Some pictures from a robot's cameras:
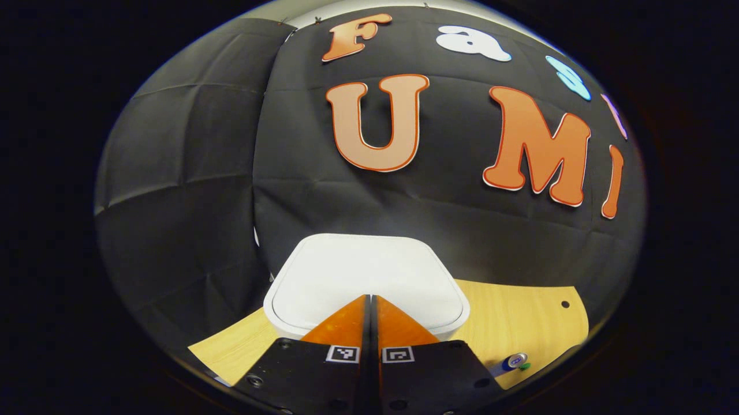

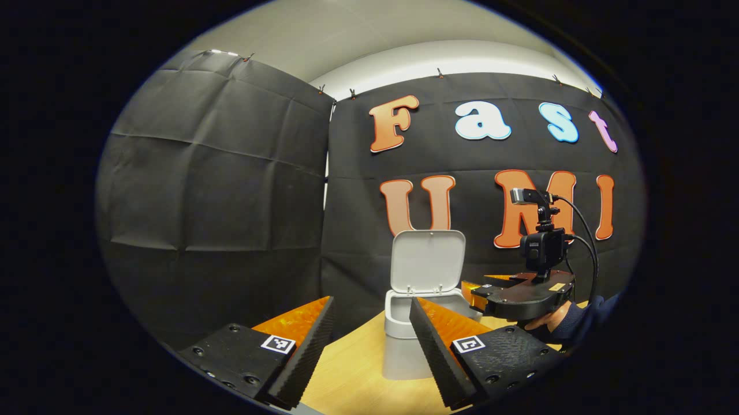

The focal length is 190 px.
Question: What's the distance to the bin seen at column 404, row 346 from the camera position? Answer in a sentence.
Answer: Along the camera's viewing axis, the bin seen at column 404, row 346 is 30.4 cm out.

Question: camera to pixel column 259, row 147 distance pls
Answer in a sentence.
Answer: Looking through the camera, pixel column 259, row 147 is about 67.4 cm away.

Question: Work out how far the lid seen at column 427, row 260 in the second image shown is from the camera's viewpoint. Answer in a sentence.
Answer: From where the picture was taken, the lid seen at column 427, row 260 in the second image shown is about 52.1 cm away.

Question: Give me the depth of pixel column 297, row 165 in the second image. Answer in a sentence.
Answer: The image puts pixel column 297, row 165 in the second image at a depth of 87.5 cm.

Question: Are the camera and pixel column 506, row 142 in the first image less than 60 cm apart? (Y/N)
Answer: Y

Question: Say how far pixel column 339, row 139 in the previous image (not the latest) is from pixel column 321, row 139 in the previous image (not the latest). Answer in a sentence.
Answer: The estimated distance from pixel column 321, row 139 in the previous image (not the latest) to pixel column 339, row 139 in the previous image (not the latest) is 7.6 cm.

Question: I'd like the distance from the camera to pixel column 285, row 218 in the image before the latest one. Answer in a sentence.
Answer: The camera is separated from pixel column 285, row 218 in the image before the latest one by 76.8 cm.

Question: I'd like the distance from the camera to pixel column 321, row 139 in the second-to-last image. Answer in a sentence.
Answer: Relative to the camera, pixel column 321, row 139 in the second-to-last image sits at a depth of 60.9 cm.

